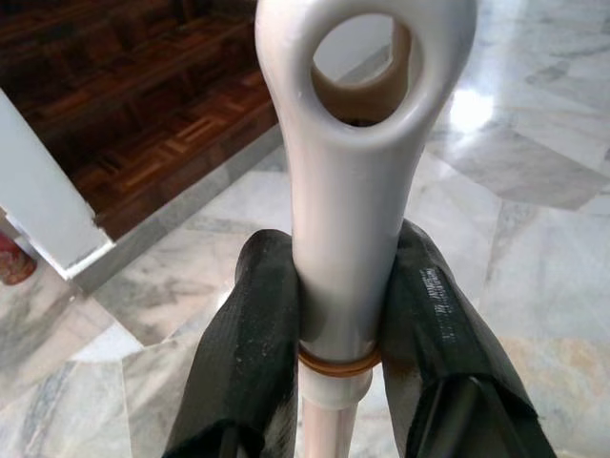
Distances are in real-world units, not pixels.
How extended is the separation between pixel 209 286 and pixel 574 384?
85.2 centimetres

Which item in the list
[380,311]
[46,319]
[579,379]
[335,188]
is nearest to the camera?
[335,188]

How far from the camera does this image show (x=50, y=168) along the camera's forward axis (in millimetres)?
867

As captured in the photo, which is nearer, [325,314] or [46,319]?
[325,314]

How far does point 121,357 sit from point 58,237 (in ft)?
1.085

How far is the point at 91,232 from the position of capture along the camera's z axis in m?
1.004

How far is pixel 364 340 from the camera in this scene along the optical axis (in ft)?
0.285

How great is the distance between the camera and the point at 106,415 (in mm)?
838

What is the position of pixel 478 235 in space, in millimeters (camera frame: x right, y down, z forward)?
(460, 21, 1036)

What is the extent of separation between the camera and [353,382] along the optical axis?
10.2cm

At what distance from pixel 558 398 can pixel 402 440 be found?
893 mm

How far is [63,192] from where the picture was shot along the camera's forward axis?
906 millimetres

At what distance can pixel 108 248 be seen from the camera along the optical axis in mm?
1049

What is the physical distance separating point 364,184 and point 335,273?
0.063 ft

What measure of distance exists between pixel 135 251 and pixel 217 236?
0.235 meters

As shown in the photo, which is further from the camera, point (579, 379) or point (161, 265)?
point (161, 265)

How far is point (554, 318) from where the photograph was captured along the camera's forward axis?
86.2cm

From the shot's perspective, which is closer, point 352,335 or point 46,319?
point 352,335

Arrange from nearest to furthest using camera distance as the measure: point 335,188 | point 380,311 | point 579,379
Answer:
point 335,188 < point 380,311 < point 579,379

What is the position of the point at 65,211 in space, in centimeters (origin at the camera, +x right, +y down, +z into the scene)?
(-58.0, -3.8, 92.9)

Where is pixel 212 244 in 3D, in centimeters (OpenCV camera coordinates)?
(-27.9, 5.1, 113.9)

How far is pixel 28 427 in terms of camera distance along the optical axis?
84.1cm

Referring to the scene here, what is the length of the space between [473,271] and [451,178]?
355 mm
